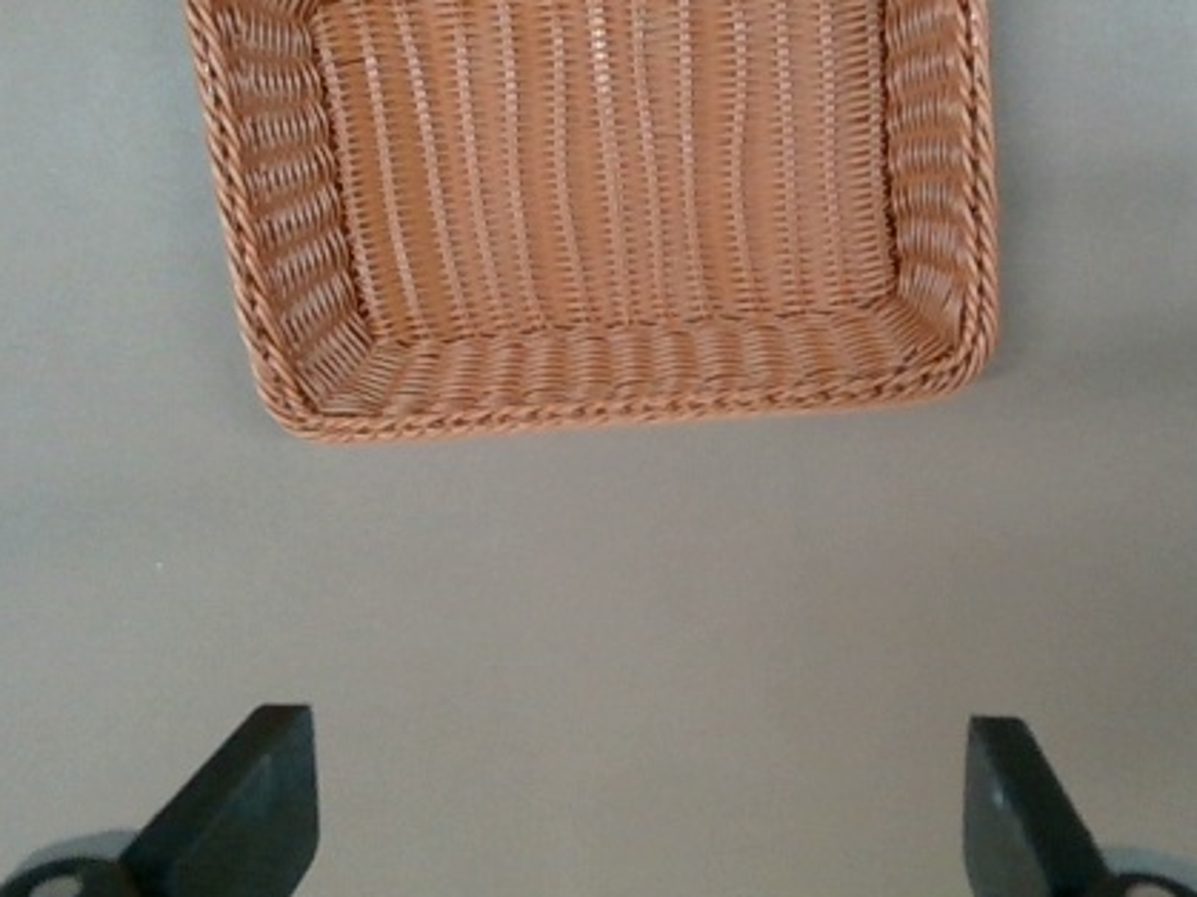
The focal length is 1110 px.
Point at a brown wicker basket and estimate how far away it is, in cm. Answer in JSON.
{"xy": [618, 138], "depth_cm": 54.5}
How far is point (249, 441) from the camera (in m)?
0.583
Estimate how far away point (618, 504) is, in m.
0.589
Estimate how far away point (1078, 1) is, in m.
0.532
